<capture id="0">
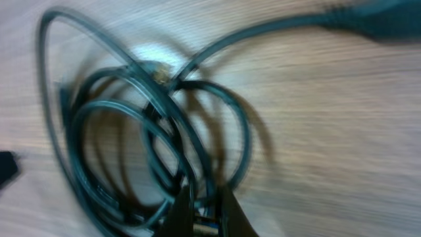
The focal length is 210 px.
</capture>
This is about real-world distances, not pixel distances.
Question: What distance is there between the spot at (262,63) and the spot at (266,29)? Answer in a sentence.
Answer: Measured in 3D, the distance from the spot at (262,63) to the spot at (266,29) is 0.018 metres.

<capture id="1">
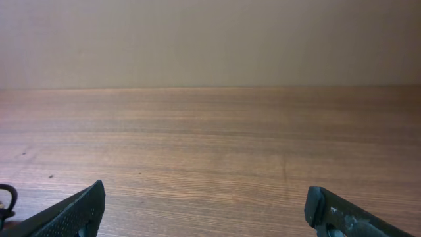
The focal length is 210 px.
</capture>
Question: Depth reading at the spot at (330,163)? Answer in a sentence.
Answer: The spot at (330,163) lies at roughly 0.327 metres from the camera.

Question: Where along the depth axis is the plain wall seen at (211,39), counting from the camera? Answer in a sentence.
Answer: The plain wall seen at (211,39) is at a depth of 0.550 metres.

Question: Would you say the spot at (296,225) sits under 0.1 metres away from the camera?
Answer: no

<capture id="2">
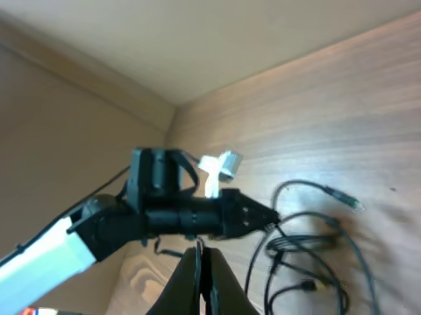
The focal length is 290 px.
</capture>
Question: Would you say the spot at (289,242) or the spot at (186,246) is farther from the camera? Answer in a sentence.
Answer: Of the spot at (289,242) and the spot at (186,246), the camera is farther from the spot at (186,246).

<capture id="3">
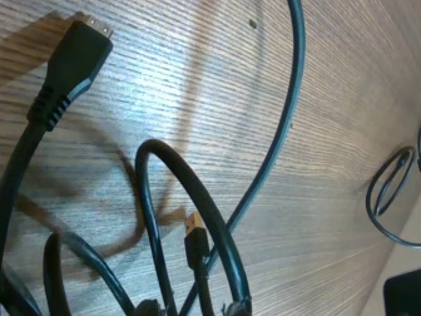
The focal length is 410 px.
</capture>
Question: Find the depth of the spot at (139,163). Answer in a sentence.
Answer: Seen from the camera, the spot at (139,163) lies at a depth of 0.185 metres.

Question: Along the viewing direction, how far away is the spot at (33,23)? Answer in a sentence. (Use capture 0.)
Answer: The distance between the lens and the spot at (33,23) is 0.196 metres.

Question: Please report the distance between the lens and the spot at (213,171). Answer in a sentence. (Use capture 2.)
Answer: Looking through the camera, the spot at (213,171) is about 0.431 metres away.

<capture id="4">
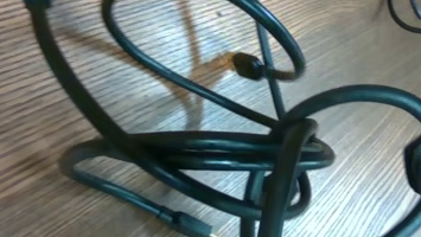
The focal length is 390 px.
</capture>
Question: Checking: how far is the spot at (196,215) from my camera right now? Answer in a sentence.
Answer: The depth of the spot at (196,215) is 0.224 metres.

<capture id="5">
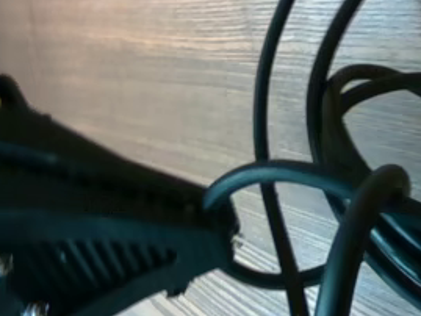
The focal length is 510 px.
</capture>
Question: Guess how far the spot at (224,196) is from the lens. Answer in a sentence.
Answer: The spot at (224,196) sits 0.139 metres from the camera.

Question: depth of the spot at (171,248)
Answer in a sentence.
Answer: The spot at (171,248) has a depth from the camera of 0.144 metres.

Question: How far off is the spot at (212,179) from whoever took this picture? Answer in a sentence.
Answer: The camera sees the spot at (212,179) at a depth of 0.363 metres.

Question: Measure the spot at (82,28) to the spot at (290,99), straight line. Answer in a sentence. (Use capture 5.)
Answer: The distance from the spot at (82,28) to the spot at (290,99) is 0.269 metres.

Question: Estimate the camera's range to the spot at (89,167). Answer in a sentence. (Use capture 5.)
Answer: The range from the camera to the spot at (89,167) is 0.151 metres.

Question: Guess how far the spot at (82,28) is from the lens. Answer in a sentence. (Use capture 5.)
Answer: Looking through the camera, the spot at (82,28) is about 0.484 metres away.

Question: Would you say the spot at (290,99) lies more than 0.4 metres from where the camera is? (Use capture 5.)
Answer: no

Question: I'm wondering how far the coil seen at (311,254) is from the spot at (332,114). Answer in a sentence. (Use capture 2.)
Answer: In the real scene, the spot at (332,114) and the coil seen at (311,254) are separated by 0.246 metres, point to point.

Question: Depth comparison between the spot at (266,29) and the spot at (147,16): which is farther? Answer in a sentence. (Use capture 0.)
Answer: Depth comparison of the spot at (266,29) and the spot at (147,16): the farther is the spot at (147,16).

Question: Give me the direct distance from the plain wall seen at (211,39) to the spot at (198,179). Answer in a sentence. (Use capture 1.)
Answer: distance from the plain wall seen at (211,39) to the spot at (198,179) is roughly 0.374 metres

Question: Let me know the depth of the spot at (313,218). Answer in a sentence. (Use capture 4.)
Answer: From the look of it, the spot at (313,218) is 0.298 metres from the camera.

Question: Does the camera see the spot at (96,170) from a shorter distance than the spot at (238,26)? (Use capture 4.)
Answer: yes

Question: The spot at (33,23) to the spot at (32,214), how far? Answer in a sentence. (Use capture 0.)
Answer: The straight-line distance between the spot at (33,23) and the spot at (32,214) is 0.195 metres.

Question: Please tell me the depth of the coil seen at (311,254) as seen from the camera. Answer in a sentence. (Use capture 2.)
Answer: The coil seen at (311,254) has a depth from the camera of 0.440 metres.

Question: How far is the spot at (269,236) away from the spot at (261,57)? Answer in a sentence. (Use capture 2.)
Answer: Measured point to point, the spot at (269,236) and the spot at (261,57) are 0.421 metres apart.

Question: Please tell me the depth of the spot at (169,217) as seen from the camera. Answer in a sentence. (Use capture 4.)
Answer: The spot at (169,217) is at a depth of 0.205 metres.

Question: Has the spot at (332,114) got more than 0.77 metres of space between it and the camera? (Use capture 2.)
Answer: no

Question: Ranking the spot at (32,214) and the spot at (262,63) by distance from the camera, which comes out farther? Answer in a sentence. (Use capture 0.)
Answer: Of the spot at (32,214) and the spot at (262,63), the one with the larger depth is the spot at (32,214).

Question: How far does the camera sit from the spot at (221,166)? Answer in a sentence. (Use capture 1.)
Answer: The scene depth at the spot at (221,166) is 0.338 metres.

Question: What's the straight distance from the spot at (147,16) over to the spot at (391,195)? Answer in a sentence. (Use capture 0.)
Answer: Going straight from the spot at (147,16) to the spot at (391,195) covers 0.166 metres.

